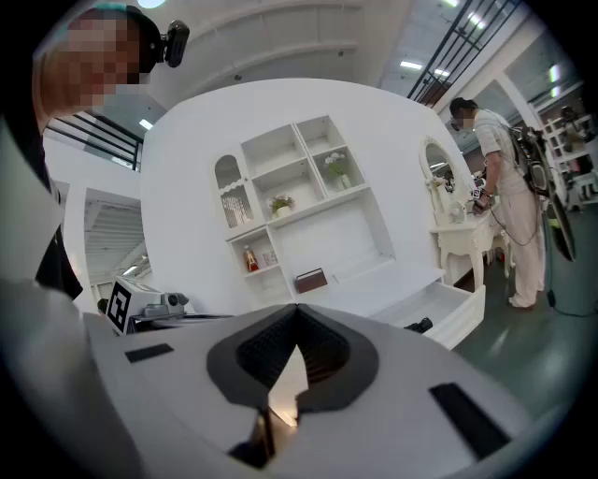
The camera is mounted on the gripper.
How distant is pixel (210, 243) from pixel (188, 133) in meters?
1.422 meters
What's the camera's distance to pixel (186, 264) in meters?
1.144 meters
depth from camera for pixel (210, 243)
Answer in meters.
1.132 meters
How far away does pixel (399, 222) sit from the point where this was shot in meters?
1.040 meters
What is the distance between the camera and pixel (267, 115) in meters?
1.122 meters
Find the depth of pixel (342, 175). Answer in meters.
0.923 meters
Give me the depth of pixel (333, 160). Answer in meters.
0.867 meters
